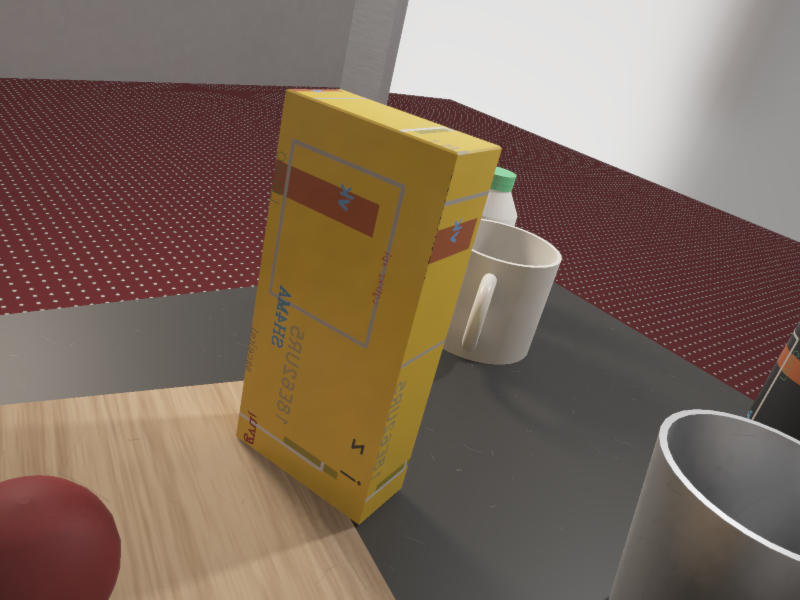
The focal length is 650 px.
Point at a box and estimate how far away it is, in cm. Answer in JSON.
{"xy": [357, 290], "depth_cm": 27.3}
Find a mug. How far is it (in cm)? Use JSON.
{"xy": [509, 296], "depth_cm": 45.5}
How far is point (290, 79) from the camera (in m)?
4.943
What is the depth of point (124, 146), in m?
2.796
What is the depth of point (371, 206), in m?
0.258
